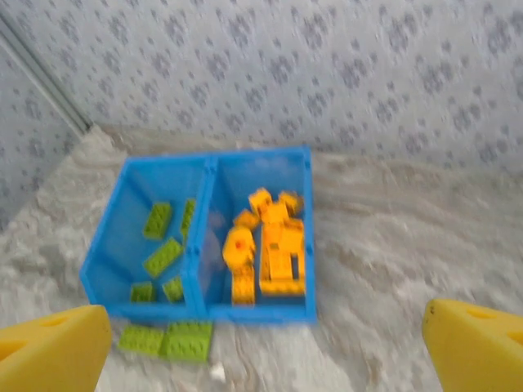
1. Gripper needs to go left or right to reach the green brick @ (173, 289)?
Left.
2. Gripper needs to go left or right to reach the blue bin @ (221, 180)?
Left.
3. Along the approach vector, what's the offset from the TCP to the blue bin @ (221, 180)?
39.8 centimeters.
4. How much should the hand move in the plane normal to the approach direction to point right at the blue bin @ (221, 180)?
Left 6.5 centimeters; down 12.0 centimeters.
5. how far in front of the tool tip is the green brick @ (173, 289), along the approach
31.1 centimeters.
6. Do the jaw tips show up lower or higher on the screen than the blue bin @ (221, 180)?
Lower.
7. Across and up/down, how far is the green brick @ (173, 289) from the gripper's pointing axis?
Left 13.6 centimeters; down 26.5 centimeters.
